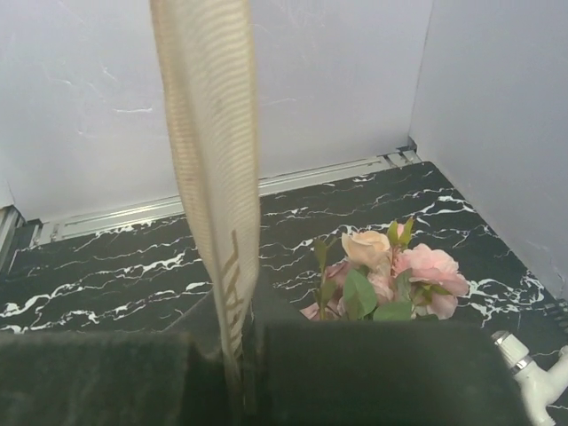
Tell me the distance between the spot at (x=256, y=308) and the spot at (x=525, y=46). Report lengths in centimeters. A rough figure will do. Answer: ~51 cm.
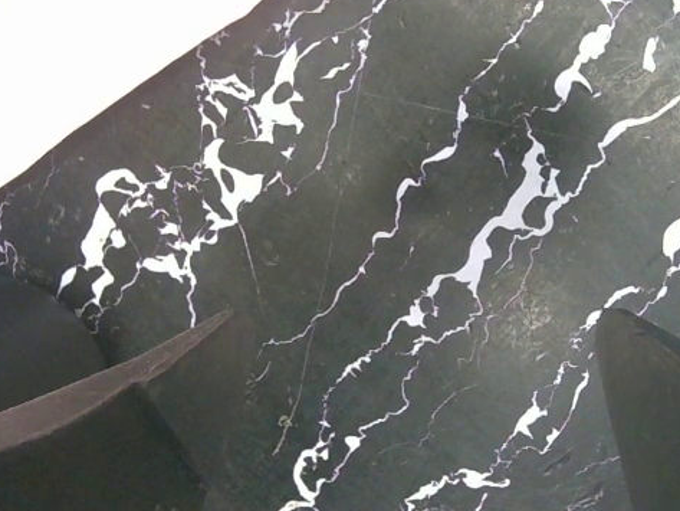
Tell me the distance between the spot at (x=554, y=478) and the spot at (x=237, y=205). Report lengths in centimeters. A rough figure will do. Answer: ~18 cm.
